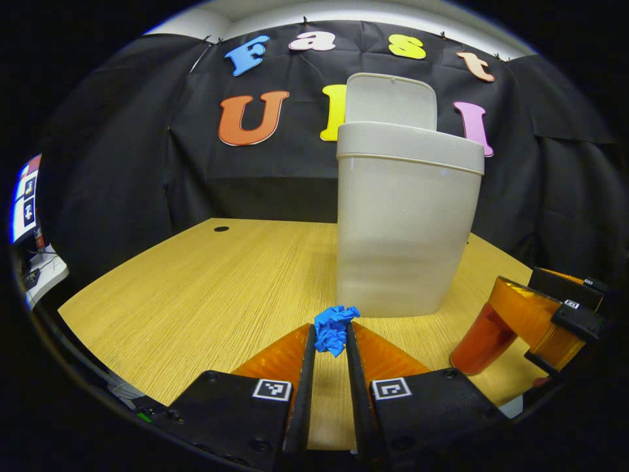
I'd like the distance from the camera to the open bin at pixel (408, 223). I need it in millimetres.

216 mm

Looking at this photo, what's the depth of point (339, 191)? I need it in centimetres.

23.3 cm

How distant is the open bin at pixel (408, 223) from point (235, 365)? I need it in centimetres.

27.0 cm

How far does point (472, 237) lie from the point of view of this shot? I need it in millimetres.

577 mm

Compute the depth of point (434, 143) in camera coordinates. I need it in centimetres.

17.6 cm

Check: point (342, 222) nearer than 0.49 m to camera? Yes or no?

yes

